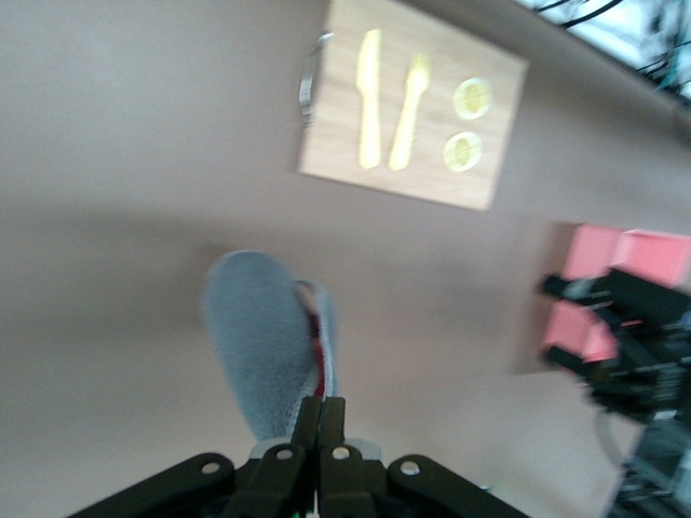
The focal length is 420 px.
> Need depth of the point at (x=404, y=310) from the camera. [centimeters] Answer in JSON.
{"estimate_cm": 71}
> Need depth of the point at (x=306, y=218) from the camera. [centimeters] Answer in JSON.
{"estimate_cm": 58}
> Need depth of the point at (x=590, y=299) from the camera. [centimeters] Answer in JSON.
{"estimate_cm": 43}
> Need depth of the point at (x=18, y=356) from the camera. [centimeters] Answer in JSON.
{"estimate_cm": 48}
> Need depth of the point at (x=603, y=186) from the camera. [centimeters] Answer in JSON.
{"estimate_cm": 85}
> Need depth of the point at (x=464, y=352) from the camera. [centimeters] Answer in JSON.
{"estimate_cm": 81}
